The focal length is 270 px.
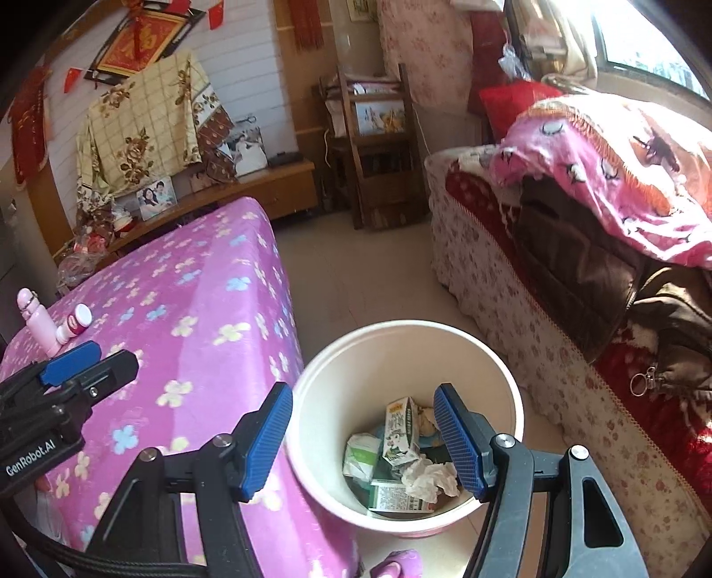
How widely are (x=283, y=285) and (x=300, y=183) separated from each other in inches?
35.66

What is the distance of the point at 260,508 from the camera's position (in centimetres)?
13.8

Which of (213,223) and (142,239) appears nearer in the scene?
(213,223)

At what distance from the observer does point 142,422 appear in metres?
0.187

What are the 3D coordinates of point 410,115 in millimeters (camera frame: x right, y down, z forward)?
(251, -1003, 1106)

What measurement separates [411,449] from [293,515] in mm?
262

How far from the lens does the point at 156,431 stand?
0.593 ft

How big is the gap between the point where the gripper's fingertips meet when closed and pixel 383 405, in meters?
0.346

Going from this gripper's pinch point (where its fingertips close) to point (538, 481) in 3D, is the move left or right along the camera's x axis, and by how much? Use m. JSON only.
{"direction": "right", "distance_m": 0.054}

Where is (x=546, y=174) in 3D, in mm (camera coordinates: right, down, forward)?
(298, -224, 323)

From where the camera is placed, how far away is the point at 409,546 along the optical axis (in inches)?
15.42

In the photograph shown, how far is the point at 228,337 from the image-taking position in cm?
26.4

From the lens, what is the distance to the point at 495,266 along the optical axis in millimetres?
564

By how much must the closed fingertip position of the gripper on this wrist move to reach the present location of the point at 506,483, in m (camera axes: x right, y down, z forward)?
(0.037, 0.008, -0.075)

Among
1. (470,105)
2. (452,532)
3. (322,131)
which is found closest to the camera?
(452,532)

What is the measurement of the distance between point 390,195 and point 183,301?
116.7 centimetres

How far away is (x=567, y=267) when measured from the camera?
33.2cm

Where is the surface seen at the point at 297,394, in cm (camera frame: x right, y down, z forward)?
(-7.2, 9.4, 30.2)

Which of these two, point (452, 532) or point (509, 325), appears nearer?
point (452, 532)

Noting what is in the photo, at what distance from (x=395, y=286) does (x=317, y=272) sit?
35.3 centimetres

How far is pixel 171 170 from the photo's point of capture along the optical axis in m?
1.135

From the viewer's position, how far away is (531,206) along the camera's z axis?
0.366 meters

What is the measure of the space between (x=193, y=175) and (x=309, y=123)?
779 mm

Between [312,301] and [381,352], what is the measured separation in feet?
2.219

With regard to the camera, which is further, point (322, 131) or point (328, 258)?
point (322, 131)

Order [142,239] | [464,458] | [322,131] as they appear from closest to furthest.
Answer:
[464,458] < [142,239] < [322,131]

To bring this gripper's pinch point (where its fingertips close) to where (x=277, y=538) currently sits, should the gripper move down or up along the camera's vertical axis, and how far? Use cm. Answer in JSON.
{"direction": "down", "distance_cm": 10.5}
